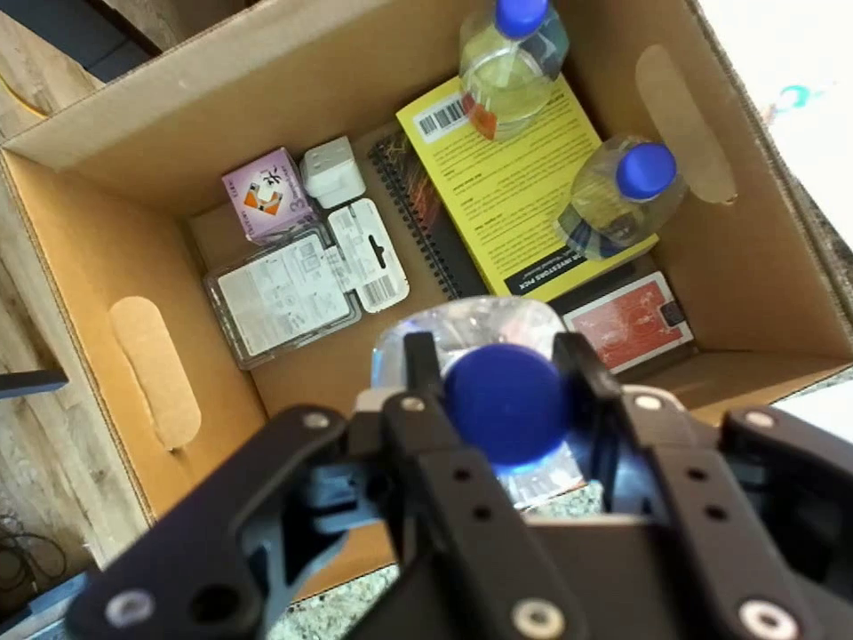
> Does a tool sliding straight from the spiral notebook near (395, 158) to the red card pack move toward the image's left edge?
no
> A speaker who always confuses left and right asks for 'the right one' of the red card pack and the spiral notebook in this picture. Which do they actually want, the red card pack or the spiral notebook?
the spiral notebook
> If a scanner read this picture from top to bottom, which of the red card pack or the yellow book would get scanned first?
the yellow book
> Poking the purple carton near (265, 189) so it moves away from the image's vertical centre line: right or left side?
right
